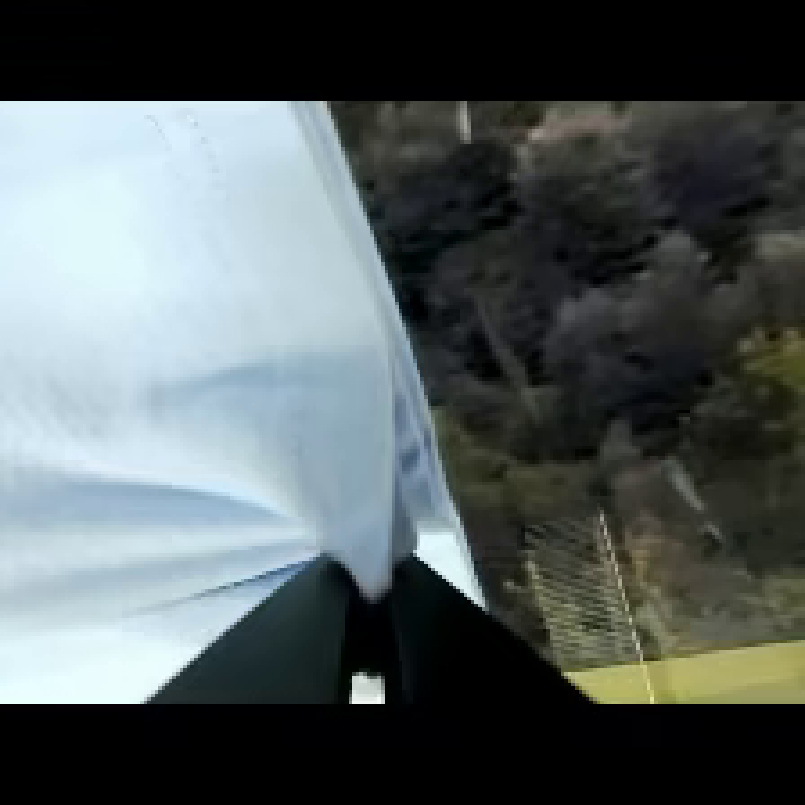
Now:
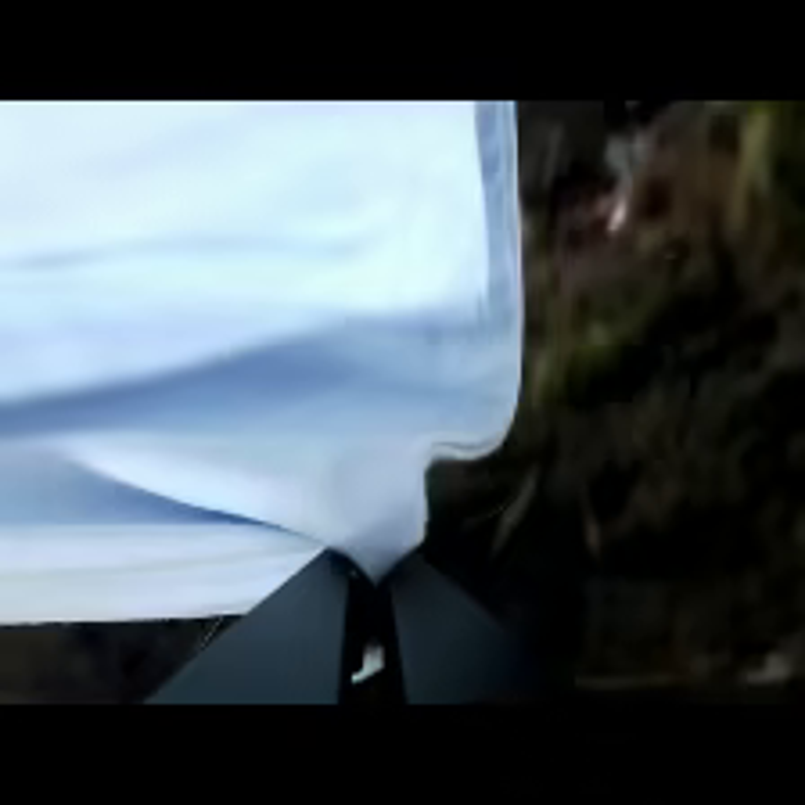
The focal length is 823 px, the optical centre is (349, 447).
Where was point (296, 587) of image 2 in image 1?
on the gripper
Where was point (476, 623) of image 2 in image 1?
on the gripper
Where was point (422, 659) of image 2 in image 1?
on the gripper
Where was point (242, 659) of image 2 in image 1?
on the gripper
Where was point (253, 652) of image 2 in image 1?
on the gripper
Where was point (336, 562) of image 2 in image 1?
on the gripper
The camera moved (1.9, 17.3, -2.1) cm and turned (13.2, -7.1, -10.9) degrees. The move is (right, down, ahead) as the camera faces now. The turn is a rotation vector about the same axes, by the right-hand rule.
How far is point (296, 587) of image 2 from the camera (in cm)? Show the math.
Same point in image 1: it moves with the camera, so can't triangulate
Depth: about 16.2 cm
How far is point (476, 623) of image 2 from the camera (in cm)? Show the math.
Same point in image 1: it moves with the camera, so can't triangulate
Depth: about 14.7 cm
